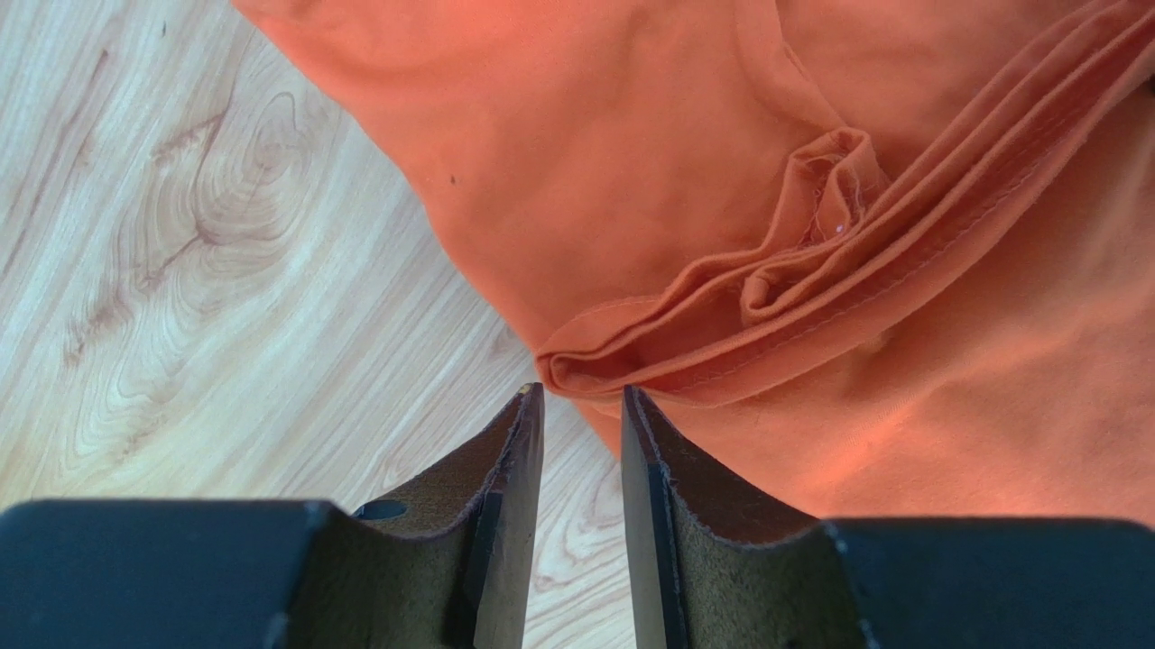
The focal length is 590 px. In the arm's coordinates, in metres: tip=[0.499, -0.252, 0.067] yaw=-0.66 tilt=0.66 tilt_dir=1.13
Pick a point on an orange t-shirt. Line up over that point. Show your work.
Orange t-shirt: pixel (791, 205)
Going straight down, the gripper lands at: (603, 365)
Offset right in the image ≈ 0.054 m
Offset up in the image ≈ 0.049 m
Image right, in the arm's axes = (cos(yaw), sin(yaw)) = (cos(-0.66), sin(-0.66)) = (0.790, -0.613)
Image up, in the arm's axes = (-sin(yaw), cos(yaw)) = (0.613, 0.790)
Move = offset right * image right + offset up * image up = 0.054 * (0.790, -0.613) + 0.049 * (0.613, 0.790) = (0.073, 0.006) m
Target = tip + move = (0.499, -0.252) + (0.073, 0.006) = (0.572, -0.246) m
Length of the move = sqrt(0.073^2 + 0.006^2) = 0.073 m
Lined up before moving (within 0.02 m)? 0.073 >= 0.02, so no
